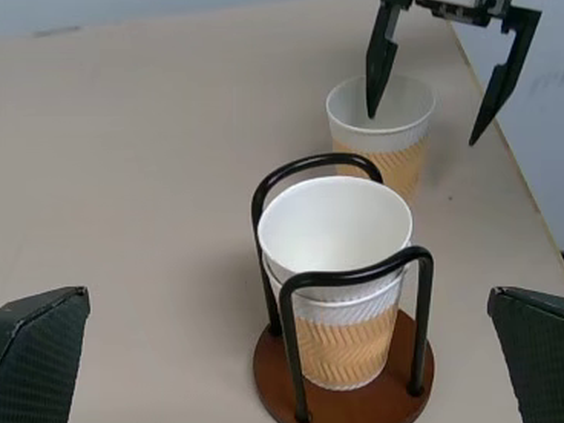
Question: From this vantage point, how far off is the stacked paper cup @ x=334, y=229? (in mm)
Answer: 312 mm

Question: Is the point at x=173, y=170 nearer than 400 mm to the camera or not? Answer yes or no.
Answer: no

Question: Depth comparison between the point at x=318, y=390 and the point at x=512, y=57: which is farther?
Answer: the point at x=512, y=57

